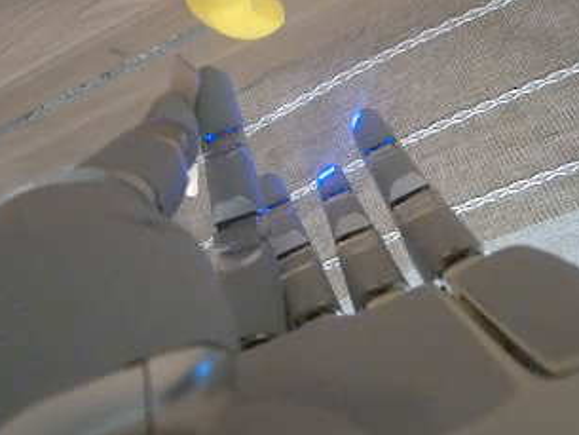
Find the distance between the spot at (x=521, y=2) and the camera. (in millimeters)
Looks like 501 mm.
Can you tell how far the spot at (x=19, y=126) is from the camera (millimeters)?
It's roughly 386 mm from the lens.
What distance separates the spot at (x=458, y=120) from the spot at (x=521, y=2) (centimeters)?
roughly 14.5 cm
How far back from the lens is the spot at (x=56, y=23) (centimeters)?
Looks like 24.2 cm.
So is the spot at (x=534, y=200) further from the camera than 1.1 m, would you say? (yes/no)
No
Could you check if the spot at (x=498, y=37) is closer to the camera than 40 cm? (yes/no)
No
